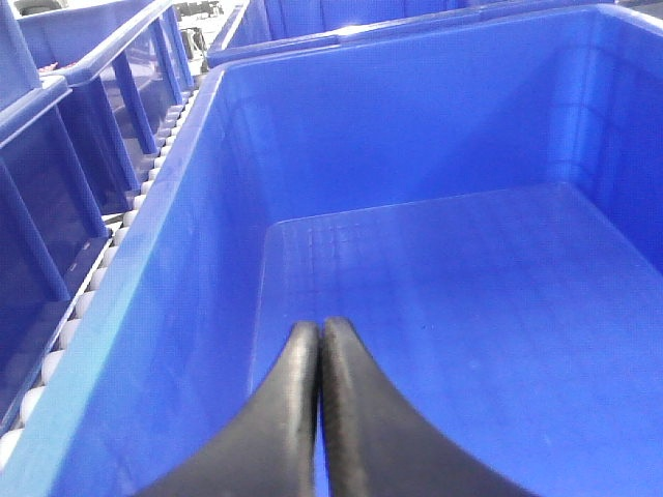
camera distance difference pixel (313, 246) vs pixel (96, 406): 31.1 centimetres
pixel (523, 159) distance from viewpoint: 47.5 centimetres
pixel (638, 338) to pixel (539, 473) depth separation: 6.2 centimetres
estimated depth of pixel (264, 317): 39.5 centimetres
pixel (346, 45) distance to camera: 42.3 centimetres
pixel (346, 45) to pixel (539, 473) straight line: 32.9 centimetres
